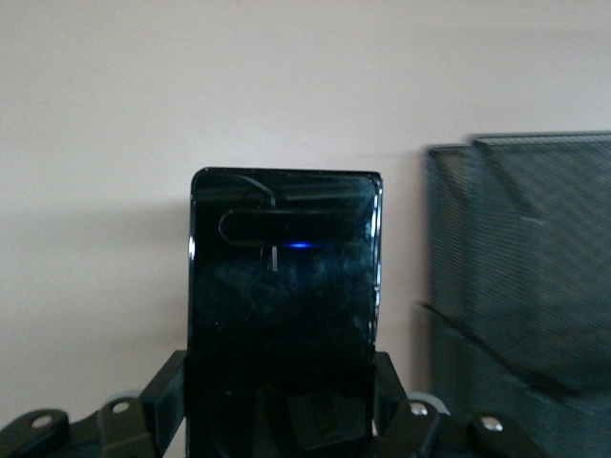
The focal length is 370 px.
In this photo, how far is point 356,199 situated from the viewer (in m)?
0.130

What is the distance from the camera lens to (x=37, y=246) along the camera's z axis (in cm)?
27.2

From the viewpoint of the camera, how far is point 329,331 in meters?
0.132

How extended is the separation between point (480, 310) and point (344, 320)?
14.9 centimetres

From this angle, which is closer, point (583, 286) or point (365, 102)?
point (365, 102)

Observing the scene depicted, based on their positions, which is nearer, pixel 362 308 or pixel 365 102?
pixel 362 308

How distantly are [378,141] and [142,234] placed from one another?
20.2 cm

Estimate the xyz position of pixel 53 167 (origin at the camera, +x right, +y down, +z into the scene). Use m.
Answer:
(-0.186, -0.046, 0.268)

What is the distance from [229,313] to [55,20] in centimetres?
26.7

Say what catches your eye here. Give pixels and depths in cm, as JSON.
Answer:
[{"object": "long black phone", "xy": [284, 316], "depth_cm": 13.2}]

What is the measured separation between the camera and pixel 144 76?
273 millimetres

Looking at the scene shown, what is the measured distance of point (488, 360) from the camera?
0.756 feet

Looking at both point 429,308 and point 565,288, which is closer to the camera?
point 429,308

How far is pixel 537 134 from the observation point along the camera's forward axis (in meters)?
0.322

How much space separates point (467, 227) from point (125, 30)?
11.16 inches

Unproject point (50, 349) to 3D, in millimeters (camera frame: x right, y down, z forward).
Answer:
(-198, 92, 281)

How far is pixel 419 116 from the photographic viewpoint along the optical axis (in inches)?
12.15

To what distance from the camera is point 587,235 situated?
34.6cm
